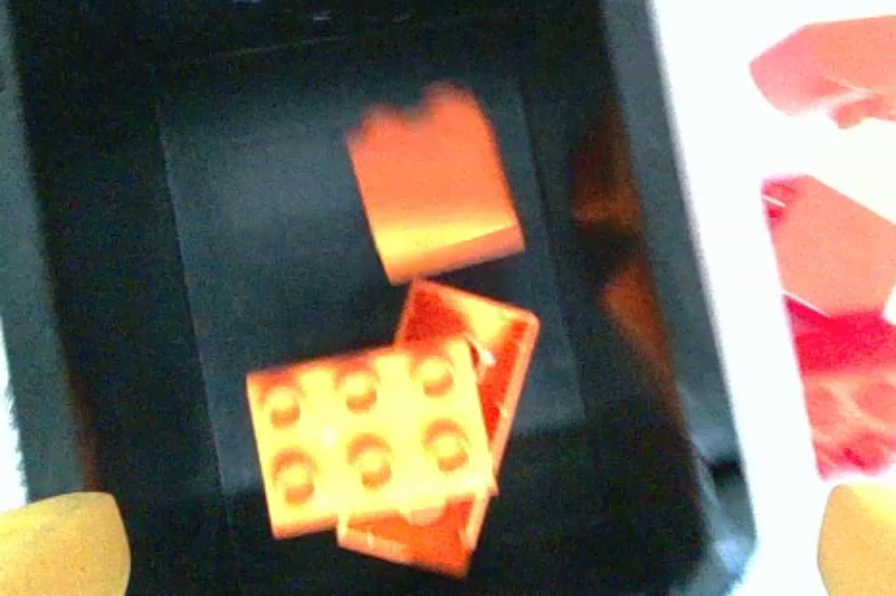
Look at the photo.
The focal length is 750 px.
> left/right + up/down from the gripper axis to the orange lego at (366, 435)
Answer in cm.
left 2.2 cm, then down 3.3 cm
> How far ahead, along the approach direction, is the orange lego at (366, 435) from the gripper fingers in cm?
5.6 cm
